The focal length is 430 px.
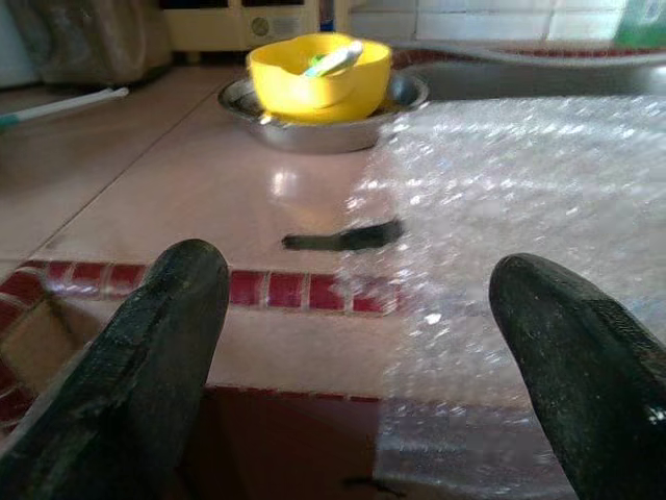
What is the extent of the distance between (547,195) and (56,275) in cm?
24.8

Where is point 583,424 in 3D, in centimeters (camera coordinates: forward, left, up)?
(6.8, -4.1, -2.9)

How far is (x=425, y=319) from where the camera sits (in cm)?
18.0

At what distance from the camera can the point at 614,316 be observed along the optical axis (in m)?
0.069

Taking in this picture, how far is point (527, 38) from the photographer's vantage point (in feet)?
2.033

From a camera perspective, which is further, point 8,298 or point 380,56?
point 380,56

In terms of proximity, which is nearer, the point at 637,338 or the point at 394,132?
the point at 637,338

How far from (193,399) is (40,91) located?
508 millimetres

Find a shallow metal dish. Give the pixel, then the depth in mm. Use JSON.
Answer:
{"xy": [314, 138], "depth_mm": 284}

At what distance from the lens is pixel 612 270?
0.584ft

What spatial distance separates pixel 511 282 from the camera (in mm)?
93

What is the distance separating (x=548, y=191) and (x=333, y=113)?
0.486 ft

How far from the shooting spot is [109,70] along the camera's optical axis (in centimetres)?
41.9

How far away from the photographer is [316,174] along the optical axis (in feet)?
0.923

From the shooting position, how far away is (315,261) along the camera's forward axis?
0.678 feet

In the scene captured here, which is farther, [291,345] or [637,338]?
[291,345]

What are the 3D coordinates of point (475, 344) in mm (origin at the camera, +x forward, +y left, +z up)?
(179, -60, -41)

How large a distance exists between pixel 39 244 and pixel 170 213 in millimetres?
70
